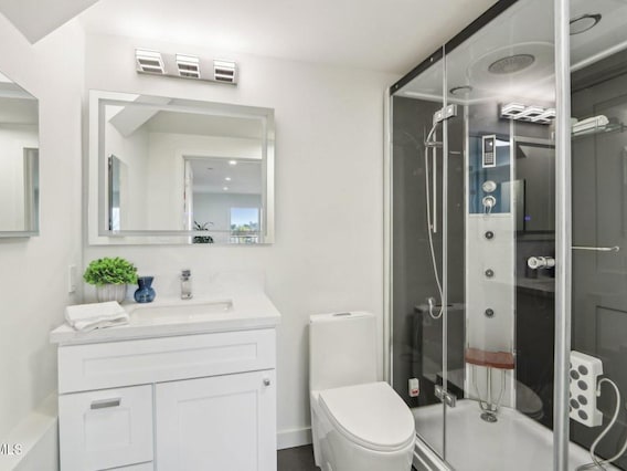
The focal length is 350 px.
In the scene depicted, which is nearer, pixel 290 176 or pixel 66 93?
pixel 66 93

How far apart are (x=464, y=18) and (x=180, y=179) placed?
174 cm

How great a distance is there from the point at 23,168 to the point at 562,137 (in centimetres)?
187

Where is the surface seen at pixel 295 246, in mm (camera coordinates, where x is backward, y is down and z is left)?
(-2204, 67, 112)

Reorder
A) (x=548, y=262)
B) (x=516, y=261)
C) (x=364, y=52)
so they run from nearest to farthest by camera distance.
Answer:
(x=548, y=262), (x=516, y=261), (x=364, y=52)

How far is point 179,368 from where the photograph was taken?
152 cm

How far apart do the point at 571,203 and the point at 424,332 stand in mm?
1209

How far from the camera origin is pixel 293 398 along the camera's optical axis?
7.21ft

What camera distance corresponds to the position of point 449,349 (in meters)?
1.87

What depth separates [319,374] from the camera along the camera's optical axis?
2051 mm

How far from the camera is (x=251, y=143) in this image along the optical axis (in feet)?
6.93

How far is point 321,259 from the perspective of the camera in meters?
2.25

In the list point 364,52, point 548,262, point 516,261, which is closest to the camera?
point 548,262

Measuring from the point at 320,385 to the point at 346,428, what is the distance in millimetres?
487

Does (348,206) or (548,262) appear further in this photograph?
(348,206)

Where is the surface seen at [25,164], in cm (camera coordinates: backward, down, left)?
(-127, -25, 101)

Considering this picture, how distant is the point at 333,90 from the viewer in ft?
7.42

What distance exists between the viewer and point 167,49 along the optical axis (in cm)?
201

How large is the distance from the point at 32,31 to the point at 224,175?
994 millimetres

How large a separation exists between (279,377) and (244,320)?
0.79 metres

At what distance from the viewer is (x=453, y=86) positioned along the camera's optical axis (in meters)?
1.82

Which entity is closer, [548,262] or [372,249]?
[548,262]

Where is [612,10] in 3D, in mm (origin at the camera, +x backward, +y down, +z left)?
(-1204, -808, -1075)
